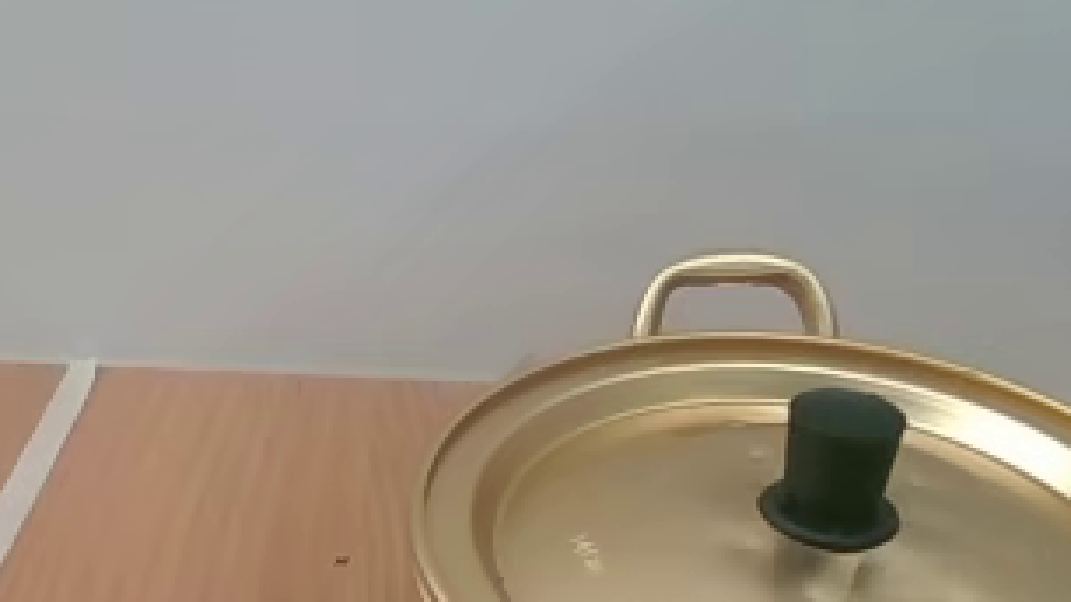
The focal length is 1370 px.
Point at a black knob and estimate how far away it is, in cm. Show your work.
Position in the image: (848, 432)
Opposite edges: (827, 547), (837, 390)
Size in pixels = √((837 − 827)² + (547 − 390)²) = 157 px
Real size ≈ 3.1 cm
Depth = focal length × real size / size in pixels = 1370 × 3.1 / 157 = 27.1 cm
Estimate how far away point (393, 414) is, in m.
0.478
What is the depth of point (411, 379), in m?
0.499
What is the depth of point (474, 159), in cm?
45.4
